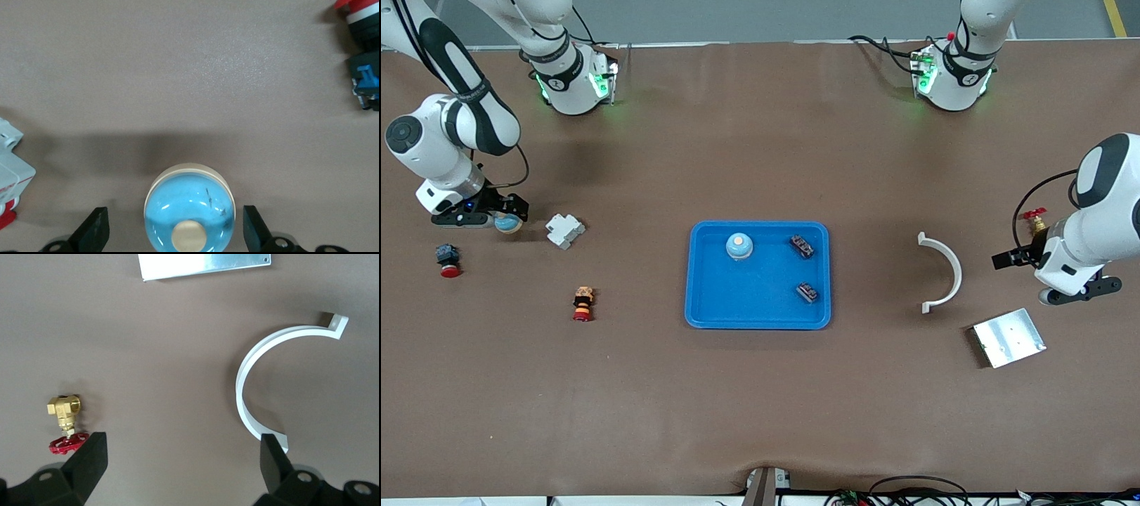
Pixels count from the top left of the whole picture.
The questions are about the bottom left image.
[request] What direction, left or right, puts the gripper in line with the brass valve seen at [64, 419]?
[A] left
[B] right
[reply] A
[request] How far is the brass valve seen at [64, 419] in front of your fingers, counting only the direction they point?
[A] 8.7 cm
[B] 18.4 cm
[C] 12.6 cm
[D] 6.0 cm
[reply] B
